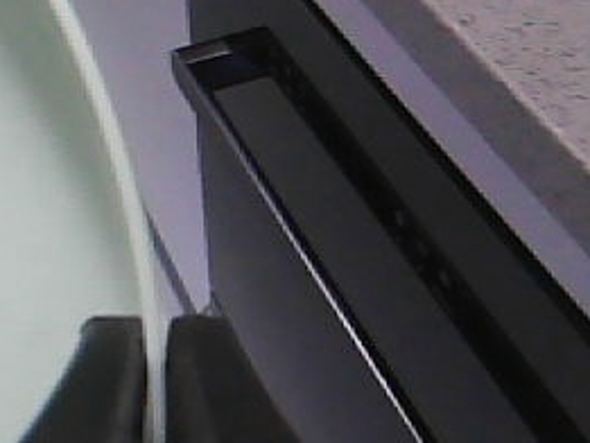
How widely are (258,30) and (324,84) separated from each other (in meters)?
0.107

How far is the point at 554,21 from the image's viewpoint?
0.487 meters

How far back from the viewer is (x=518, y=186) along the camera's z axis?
0.486 metres

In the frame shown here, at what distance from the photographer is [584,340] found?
1.606 feet

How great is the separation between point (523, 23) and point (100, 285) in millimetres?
386

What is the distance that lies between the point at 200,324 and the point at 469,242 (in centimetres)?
45.7

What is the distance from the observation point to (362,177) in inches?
26.39

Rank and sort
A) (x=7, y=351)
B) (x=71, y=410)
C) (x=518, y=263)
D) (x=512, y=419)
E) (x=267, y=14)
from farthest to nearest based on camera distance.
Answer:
(x=267, y=14) → (x=512, y=419) → (x=518, y=263) → (x=7, y=351) → (x=71, y=410)

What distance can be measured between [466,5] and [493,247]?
0.114 meters

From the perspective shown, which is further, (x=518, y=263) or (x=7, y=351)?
(x=518, y=263)

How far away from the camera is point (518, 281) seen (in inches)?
20.70

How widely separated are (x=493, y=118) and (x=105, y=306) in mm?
363

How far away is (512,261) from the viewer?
52.3cm

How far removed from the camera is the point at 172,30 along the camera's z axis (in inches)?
38.82

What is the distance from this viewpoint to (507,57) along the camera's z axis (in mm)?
468

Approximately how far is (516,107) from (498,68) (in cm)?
1.9

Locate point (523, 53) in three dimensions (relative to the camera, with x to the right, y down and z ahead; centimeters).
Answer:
(9.3, -7.0, 47.0)

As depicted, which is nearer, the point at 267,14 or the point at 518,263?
the point at 518,263

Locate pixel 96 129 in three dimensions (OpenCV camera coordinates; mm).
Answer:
(-22, -10, 122)

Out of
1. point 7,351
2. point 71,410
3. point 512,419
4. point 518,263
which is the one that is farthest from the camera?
point 512,419

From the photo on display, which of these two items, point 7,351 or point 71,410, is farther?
point 7,351

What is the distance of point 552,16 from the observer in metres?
0.489

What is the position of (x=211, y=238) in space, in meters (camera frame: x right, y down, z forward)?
(-0.078, 0.016, 1.046)
